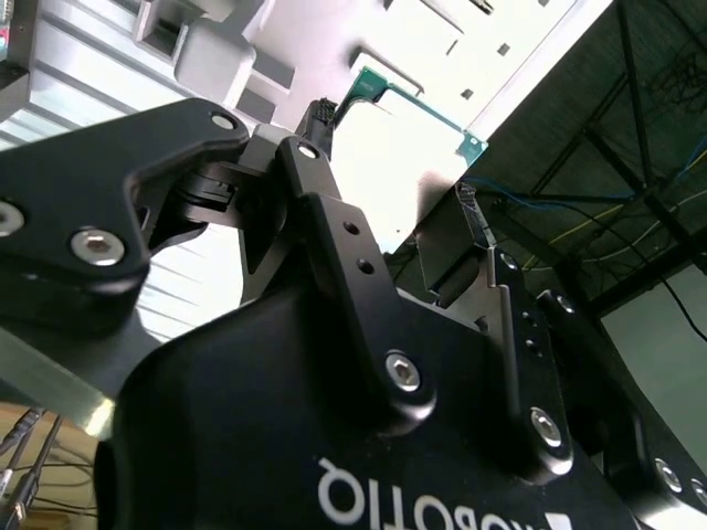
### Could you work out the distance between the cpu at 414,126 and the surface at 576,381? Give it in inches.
3.5

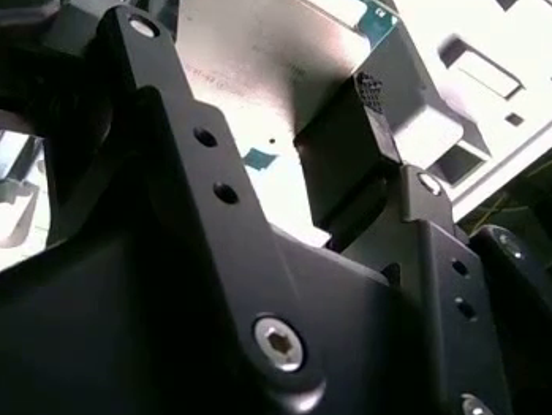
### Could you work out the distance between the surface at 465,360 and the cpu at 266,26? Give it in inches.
3.6

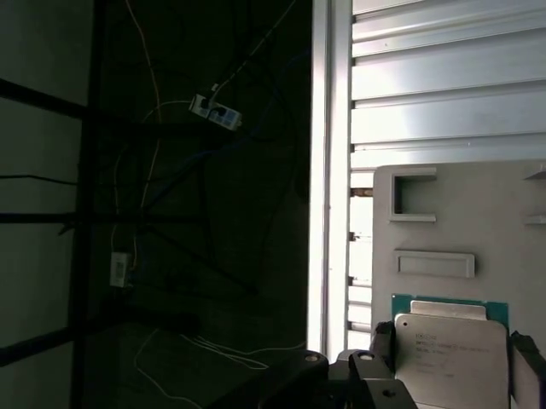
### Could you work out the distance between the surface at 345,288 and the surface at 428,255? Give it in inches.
2.6

